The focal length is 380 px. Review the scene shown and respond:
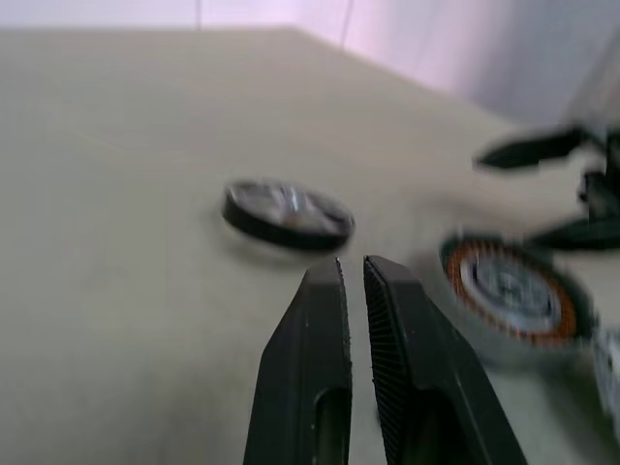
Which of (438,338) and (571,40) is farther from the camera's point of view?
(571,40)

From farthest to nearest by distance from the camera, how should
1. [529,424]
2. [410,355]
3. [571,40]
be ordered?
[571,40] > [529,424] > [410,355]

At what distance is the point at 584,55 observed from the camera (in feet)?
2.871

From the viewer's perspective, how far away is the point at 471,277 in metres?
0.219

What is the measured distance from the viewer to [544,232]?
23.8 centimetres

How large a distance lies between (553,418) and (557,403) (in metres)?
0.011

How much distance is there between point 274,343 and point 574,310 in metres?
0.214

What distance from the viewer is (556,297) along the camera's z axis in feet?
0.714

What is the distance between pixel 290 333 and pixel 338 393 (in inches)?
0.56

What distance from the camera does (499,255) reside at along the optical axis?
23.9 centimetres

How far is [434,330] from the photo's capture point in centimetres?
6.8

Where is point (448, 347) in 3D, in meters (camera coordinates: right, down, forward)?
(0.024, 0.019, 0.065)

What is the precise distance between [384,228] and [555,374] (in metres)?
0.135

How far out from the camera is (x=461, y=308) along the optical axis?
193 millimetres

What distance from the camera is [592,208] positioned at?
24.3 cm

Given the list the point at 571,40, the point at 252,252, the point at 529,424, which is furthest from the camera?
the point at 571,40

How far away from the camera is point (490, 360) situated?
196mm

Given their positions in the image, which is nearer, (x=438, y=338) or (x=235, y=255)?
(x=438, y=338)

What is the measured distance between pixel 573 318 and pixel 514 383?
51 mm

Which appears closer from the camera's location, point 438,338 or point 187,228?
point 438,338

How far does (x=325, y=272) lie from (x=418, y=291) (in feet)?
0.066

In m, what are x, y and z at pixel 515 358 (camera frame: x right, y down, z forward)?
(0.101, 0.061, 0.186)

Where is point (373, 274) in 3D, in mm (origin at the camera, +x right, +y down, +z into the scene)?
(14, 9, 87)
